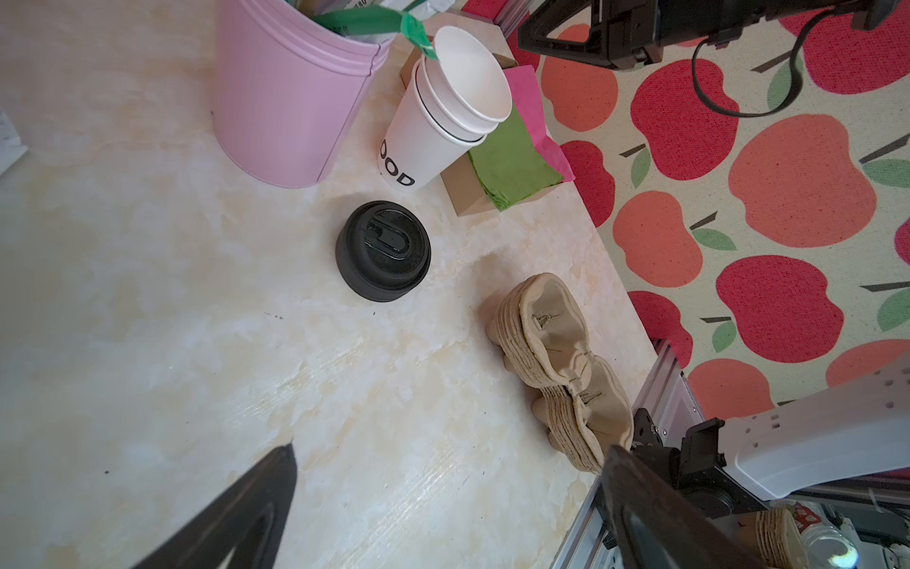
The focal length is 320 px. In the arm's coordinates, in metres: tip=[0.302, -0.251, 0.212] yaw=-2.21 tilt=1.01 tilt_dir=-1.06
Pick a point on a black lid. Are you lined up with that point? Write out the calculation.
Black lid: pixel (384, 242)
Going straight down, the gripper lands at: (301, 443)
Offset right in the image ≈ 0.036 m
Offset up in the image ≈ 0.156 m
Image right, in the arm's axes = (cos(yaw), sin(yaw)) = (cos(-2.21), sin(-2.21)) = (-0.597, -0.803)
Image up, in the arm's axes = (-sin(yaw), cos(yaw)) = (0.803, -0.597)
Move = offset right × image right + offset up × image up = 0.036 × (-0.597, -0.803) + 0.156 × (0.803, -0.597) = (0.104, -0.122) m
Target = tip + move = (0.302, -0.251) + (0.104, -0.122) = (0.406, -0.373) m
Length of the move = √(0.104² + (-0.122)²) = 0.160 m
Lined up (within 0.02 m)? 0.160 ≥ 0.02, so no
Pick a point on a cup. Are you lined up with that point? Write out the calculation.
Cup: pixel (418, 149)
Going straight down, the gripper lands at: (301, 443)
Offset right in the image ≈ 0.053 m
Offset up in the image ≈ 0.249 m
Image right, in the arm's axes = (cos(yaw), sin(yaw)) = (cos(-2.21), sin(-2.21)) = (-0.597, -0.803)
Image up, in the arm's axes = (-sin(yaw), cos(yaw)) = (0.803, -0.597)
Move = offset right × image right + offset up × image up = 0.053 × (-0.597, -0.803) + 0.249 × (0.803, -0.597) = (0.168, -0.191) m
Target = tip + move = (0.302, -0.251) + (0.168, -0.191) = (0.470, -0.442) m
Length of the move = √(0.168² + (-0.191)²) = 0.254 m
Lined up (within 0.02 m)? 0.254 ≥ 0.02, so no
